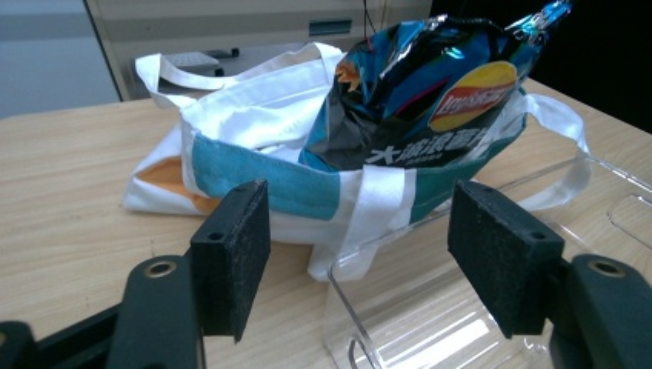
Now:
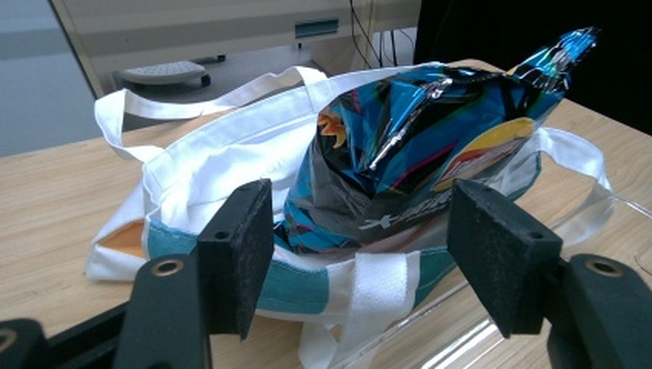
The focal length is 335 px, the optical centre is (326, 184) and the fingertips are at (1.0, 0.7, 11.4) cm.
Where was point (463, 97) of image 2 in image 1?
[456, 37]
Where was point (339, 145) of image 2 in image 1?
[352, 89]
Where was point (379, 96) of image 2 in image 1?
[389, 33]
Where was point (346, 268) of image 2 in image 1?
[355, 176]
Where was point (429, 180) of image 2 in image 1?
[426, 112]
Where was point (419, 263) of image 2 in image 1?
[415, 181]
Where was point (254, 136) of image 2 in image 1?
[274, 100]
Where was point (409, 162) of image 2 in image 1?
[410, 92]
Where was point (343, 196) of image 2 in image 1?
[355, 128]
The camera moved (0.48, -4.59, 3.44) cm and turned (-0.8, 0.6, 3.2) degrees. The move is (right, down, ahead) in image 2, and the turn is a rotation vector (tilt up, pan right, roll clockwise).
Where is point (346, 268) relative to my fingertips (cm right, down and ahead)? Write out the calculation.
Match in image 1: (355, 176)
Lens distortion: small
Without the rotation = (355, 176) rotated by (0.8, -0.6, -3.2) degrees = (351, 170)
Parallax in y = 170 - 268 = -98 px
Pixels from centre = 170 - 184 = -14 px
Depth = (focal length · move down - pixels from centre · move ahead) / parallax = (335 · (-4.59) - (-14) · 3.44) / (-98) = (-1537.65 - (-48.16)) / (-98) = -1489.49 / (-98) = 15.2 cm
Right of the camera = (x - centre x) · depth / focal length = (346 - 326) · 15.2 / 335 = 0.9 cm
Down from the camera = (y - centre y) · depth / focal length = (268 - 184) · 15.2 / 335 = 3.8 cm
From the fingertips = (right, down, depth) - fingertips = (0.9, 3.8, 15.2) - (1.0, 0.7, 11.4) = (-0.1, 3.1, 3.8) cm
Between the fingers? no
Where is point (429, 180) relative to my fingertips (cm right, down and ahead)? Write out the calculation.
Match in image 1: (426, 112)
Lens distortion: small
Without the rotation = (426, 112) rotated by (0.8, -0.6, -3.2) degrees = (418, 102)
Parallax in y = 102 - 180 = -78 px
Pixels from centre = 102 - 184 = -82 px
Depth = (focal length · move down - pixels from centre · move ahead) / parallax = (335 · (-4.59) - (-82) · 3.44) / (-78) = (-1537.65 - (-282.08)) / (-78) = -1255.57 / (-78) = 16.1 cm
Right of the camera = (x - centre x) · depth / focal length = (429 - 326) · 16.1 / 335 = 5.0 cm
Down from the camera = (y - centre y) · depth / focal length = (180 - 184) · 16.1 / 335 = -0.2 cm
From the fingertips = (right, down, depth) - fingertips = (5.0, -0.2, 16.1) - (1.0, 0.7, 11.4) = (4.0, -0.9, 4.7) cm
Between the fingers? no
